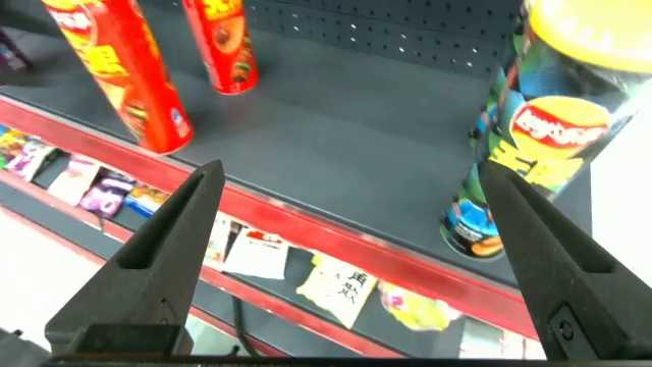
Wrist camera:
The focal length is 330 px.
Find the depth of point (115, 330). about 6.2 cm
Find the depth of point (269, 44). about 54.1 cm
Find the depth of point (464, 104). about 43.7 cm
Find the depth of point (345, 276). about 70.7 cm
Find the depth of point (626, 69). about 13.7 cm
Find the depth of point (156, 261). about 7.7 cm
